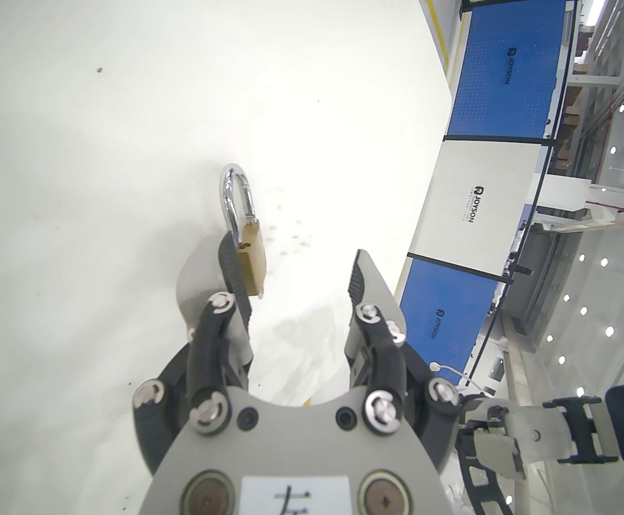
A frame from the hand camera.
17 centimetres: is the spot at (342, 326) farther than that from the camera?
Yep
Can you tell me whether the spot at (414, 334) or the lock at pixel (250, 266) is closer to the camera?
The lock at pixel (250, 266)
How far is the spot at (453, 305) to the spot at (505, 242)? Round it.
88 centimetres
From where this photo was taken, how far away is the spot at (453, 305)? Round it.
272 centimetres
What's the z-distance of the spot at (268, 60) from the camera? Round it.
14 centimetres
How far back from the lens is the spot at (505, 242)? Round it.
235 centimetres
